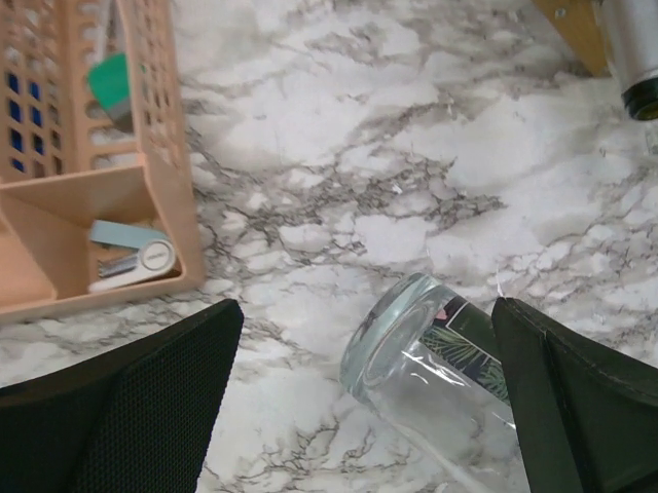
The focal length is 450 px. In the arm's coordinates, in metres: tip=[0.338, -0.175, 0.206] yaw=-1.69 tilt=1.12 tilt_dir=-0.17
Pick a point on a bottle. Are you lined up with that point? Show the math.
Bottle: pixel (643, 28)
Where the gripper would land if lowered straight down: (351, 340)
Gap right in the picture ≈ 0.141 m
Gap up in the picture ≈ 0.146 m
Picture right, in the arm's axes = (cos(yaw), sin(yaw)) = (cos(-1.69), sin(-1.69)) = (-0.119, -0.993)
Picture up, in the arm's axes = (-sin(yaw), cos(yaw)) = (0.993, -0.119)
Move = gap right * picture right + gap up * picture up = 0.141 * (-0.119, -0.993) + 0.146 * (0.993, -0.119) = (0.128, -0.157) m
Target = tip + move = (0.338, -0.175) + (0.128, -0.157) = (0.466, -0.332) m
Length of the move = sqrt(0.128^2 + (-0.157)^2) = 0.203 m
Lined up (within 0.02 m)? 0.203 >= 0.02, so no
